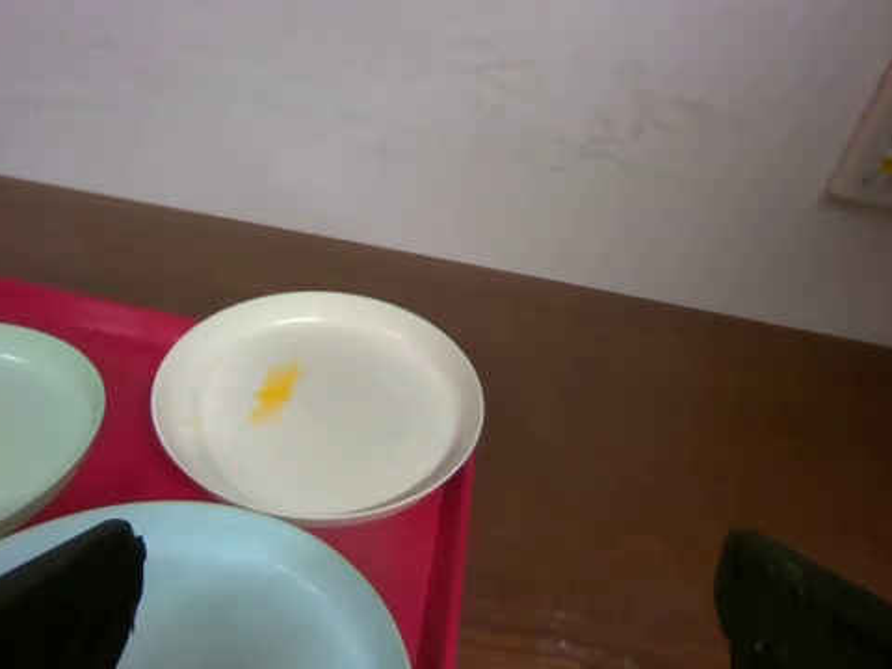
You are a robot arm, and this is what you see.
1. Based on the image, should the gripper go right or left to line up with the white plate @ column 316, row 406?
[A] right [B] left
[B] left
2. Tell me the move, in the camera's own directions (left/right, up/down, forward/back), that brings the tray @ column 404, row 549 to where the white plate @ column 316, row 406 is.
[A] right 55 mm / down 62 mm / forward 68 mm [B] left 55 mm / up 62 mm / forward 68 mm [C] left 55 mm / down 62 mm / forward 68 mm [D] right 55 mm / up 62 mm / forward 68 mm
[B] left 55 mm / up 62 mm / forward 68 mm
